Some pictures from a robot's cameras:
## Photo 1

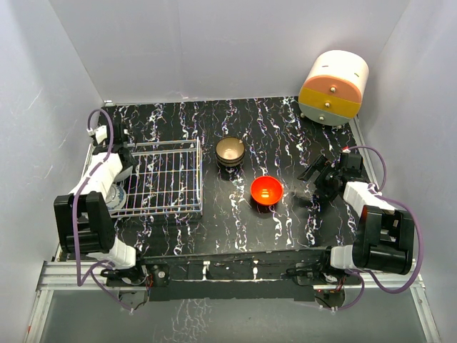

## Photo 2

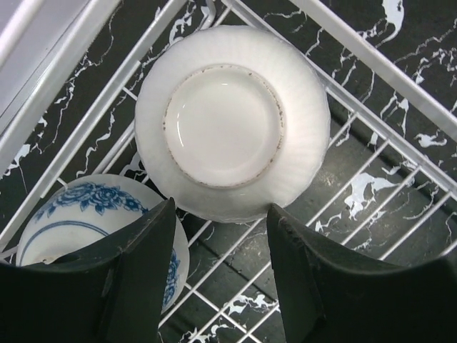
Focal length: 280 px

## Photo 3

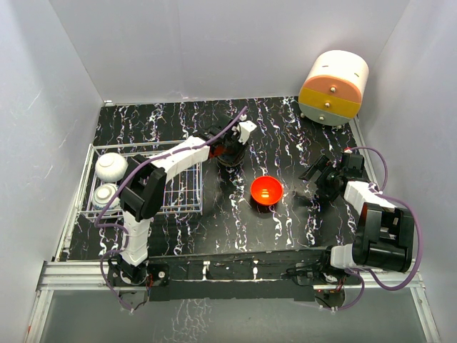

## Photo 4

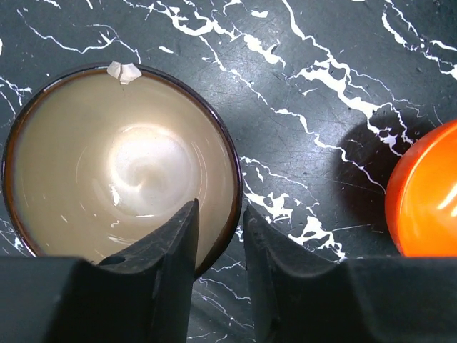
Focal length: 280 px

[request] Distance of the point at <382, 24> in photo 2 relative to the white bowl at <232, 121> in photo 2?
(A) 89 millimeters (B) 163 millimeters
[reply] B
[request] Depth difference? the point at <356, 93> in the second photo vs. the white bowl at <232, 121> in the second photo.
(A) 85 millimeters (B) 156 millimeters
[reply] A
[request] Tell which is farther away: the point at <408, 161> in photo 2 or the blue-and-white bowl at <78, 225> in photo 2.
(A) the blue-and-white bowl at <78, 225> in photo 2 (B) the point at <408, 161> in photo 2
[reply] B
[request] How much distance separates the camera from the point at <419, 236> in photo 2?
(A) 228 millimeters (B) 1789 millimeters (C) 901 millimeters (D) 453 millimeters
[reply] A
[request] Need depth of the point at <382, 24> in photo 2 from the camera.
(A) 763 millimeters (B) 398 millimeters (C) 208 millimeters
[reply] C
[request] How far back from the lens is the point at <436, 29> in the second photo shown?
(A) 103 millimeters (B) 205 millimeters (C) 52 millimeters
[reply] B
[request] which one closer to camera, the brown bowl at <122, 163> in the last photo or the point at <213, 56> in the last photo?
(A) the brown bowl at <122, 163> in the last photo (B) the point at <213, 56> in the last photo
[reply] A
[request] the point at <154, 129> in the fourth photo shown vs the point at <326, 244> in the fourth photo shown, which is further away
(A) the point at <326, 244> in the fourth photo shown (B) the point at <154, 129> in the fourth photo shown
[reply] A
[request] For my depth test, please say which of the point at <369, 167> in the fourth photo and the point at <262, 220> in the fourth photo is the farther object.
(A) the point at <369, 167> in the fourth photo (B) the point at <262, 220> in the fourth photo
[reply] A
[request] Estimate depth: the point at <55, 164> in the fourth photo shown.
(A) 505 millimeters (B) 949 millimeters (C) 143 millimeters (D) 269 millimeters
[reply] C
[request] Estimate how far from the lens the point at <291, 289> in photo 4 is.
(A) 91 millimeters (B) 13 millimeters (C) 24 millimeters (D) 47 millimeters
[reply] D
